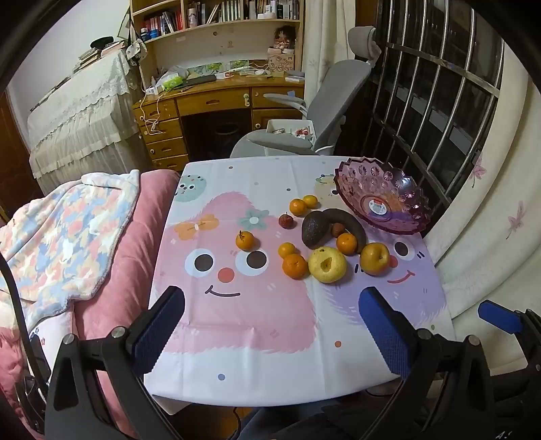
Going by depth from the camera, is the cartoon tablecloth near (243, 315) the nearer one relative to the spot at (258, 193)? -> Yes
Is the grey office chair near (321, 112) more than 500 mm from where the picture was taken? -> Yes
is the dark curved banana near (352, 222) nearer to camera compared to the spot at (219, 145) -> Yes
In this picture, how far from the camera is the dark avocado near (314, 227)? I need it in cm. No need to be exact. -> Roughly 42 cm from the viewpoint.
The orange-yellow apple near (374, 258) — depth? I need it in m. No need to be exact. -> I'd estimate 0.36 m.
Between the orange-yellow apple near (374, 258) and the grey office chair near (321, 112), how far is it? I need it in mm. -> Close to 734 mm.
